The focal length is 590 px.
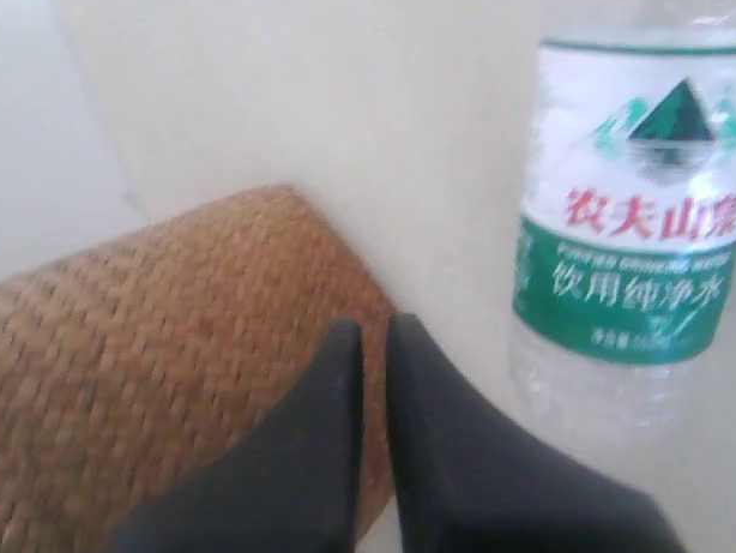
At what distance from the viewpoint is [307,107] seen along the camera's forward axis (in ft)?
1.070

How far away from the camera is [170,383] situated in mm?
229

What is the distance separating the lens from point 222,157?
15.51 inches

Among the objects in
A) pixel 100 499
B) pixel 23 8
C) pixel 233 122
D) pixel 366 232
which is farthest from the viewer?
pixel 23 8

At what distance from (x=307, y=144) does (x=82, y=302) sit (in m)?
0.153

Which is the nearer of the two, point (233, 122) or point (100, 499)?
point (100, 499)

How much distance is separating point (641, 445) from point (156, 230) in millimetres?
245

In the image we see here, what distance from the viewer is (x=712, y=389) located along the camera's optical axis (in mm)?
235

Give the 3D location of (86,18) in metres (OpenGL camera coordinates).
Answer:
(-0.216, 0.198, -0.447)

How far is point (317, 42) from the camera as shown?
1.006 ft

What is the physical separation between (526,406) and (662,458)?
62 millimetres

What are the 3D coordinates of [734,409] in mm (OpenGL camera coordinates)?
(141, -51, -233)

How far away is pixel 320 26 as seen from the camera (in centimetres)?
30.2

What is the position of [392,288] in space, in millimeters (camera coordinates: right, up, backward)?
(14, -7, -329)

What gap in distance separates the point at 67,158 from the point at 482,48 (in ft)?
1.133

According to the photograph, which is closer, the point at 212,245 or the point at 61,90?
the point at 212,245

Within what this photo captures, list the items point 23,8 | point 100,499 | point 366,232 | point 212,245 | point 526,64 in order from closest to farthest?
point 100,499 → point 526,64 → point 212,245 → point 366,232 → point 23,8

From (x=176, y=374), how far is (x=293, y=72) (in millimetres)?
182

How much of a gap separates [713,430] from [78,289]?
261mm

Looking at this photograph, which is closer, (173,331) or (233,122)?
(173,331)

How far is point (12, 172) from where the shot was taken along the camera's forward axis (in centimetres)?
42.8

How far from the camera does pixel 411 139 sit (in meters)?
0.287

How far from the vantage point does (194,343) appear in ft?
0.792
